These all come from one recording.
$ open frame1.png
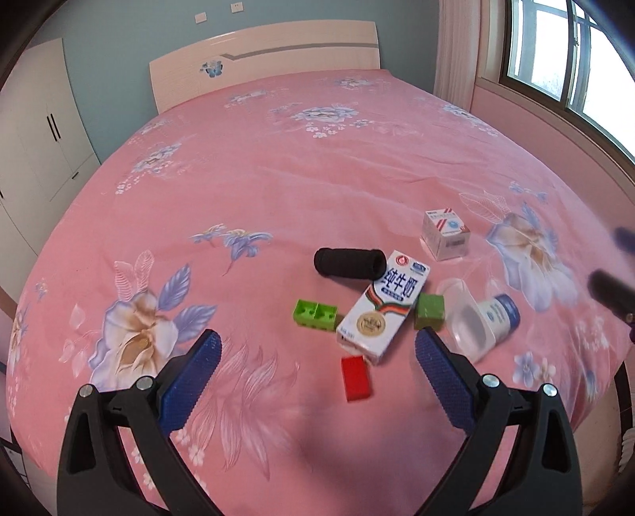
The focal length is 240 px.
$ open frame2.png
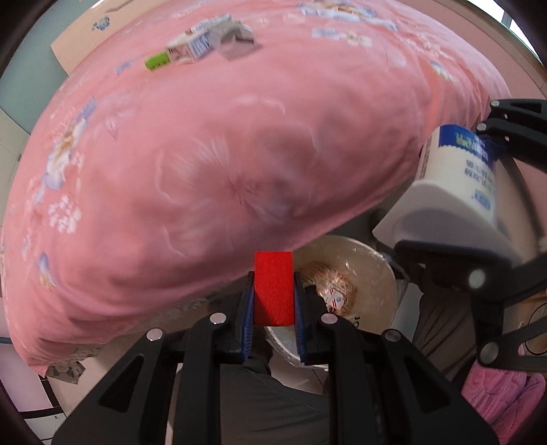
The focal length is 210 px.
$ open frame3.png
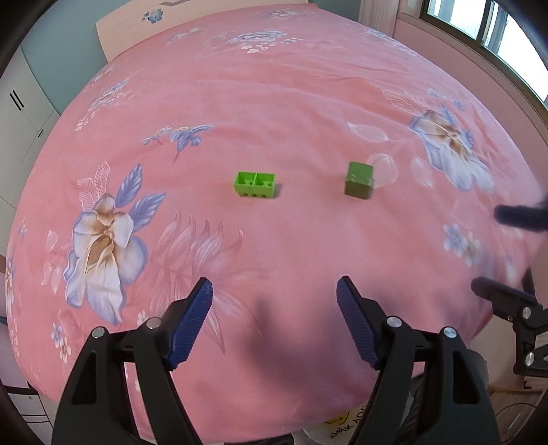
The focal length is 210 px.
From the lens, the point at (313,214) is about 22.1 cm away.
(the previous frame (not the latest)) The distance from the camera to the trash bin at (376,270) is 36.3 cm.
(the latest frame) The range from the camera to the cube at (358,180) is 21.2 cm.
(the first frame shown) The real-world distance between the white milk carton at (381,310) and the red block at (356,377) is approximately 6.8 cm.
